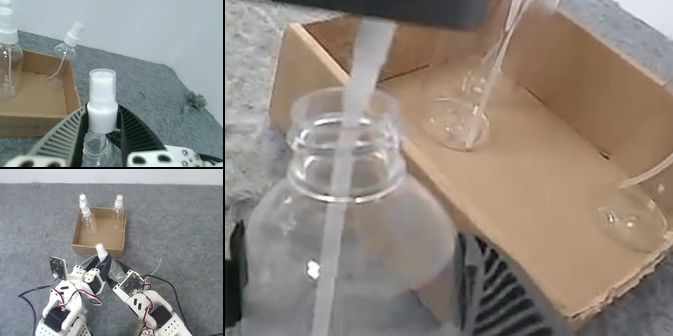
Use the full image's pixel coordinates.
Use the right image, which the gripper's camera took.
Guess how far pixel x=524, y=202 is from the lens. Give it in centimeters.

37.1 centimetres

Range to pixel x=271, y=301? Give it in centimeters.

11.8 centimetres

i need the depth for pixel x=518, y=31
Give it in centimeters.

35.6 centimetres

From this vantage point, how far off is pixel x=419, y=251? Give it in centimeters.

11.9 centimetres

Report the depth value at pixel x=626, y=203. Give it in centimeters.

38.2 centimetres

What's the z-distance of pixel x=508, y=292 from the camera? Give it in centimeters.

11.0 centimetres

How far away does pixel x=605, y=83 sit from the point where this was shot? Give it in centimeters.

38.9 centimetres

